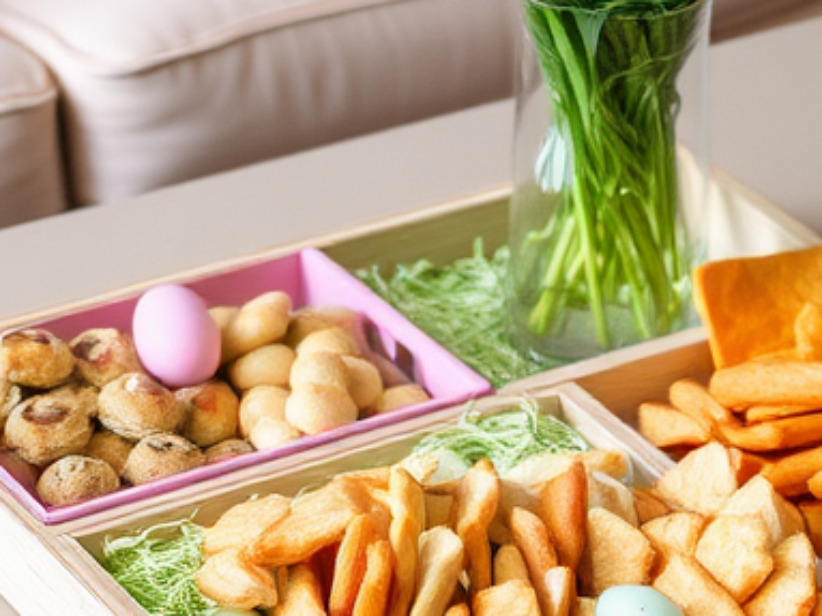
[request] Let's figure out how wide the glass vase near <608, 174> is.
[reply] 0.3 ft
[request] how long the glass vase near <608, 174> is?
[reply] 0.6 ft
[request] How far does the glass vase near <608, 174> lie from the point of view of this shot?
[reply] 8.3 ft
